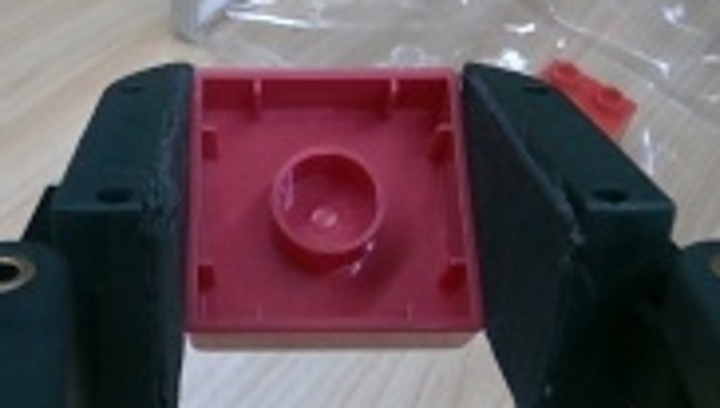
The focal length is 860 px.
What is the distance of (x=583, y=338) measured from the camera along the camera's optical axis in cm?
8.6

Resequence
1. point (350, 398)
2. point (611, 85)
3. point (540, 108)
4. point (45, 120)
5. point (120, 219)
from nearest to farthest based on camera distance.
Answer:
1. point (120, 219)
2. point (540, 108)
3. point (350, 398)
4. point (45, 120)
5. point (611, 85)

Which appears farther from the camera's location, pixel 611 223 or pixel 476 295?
pixel 476 295

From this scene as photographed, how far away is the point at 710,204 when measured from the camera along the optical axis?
29.0 centimetres

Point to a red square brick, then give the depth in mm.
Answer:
(330, 215), 108 mm

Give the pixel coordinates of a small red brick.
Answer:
[591,93]

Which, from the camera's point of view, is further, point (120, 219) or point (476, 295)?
point (476, 295)

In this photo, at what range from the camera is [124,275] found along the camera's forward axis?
7.9 cm

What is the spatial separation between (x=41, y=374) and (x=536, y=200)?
5.2 centimetres

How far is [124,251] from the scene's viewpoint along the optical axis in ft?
0.26

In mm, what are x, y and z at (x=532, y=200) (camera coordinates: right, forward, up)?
(17, 91, 1)

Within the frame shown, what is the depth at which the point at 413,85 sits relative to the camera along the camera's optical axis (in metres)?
0.11

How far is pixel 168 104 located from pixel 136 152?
0.01 metres

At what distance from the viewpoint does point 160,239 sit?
0.269 feet

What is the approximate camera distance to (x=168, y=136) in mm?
92

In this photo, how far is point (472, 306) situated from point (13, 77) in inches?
9.91

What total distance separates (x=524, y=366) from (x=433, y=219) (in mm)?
24

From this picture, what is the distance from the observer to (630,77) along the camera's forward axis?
323 millimetres

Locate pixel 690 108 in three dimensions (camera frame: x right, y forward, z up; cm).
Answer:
(11.6, 31.4, 3.4)
